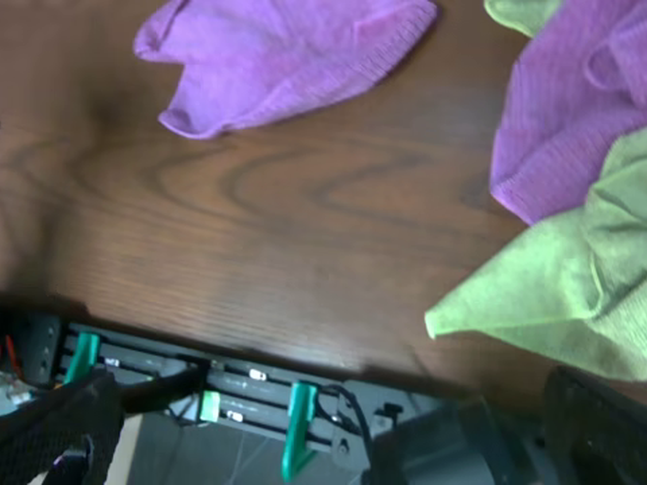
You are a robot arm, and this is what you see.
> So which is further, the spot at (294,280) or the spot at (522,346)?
the spot at (294,280)
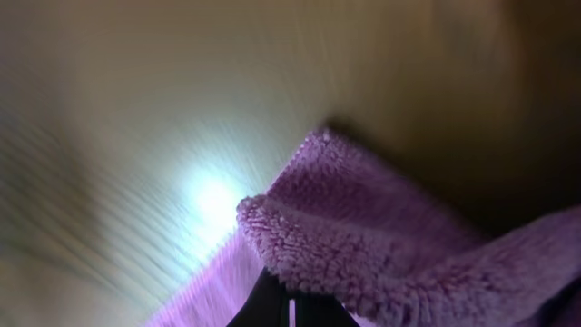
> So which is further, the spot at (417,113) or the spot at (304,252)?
the spot at (417,113)
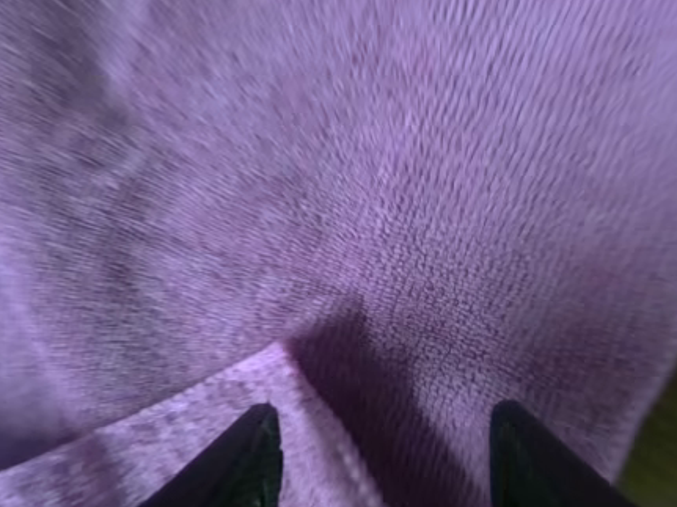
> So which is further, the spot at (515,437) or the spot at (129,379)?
the spot at (129,379)
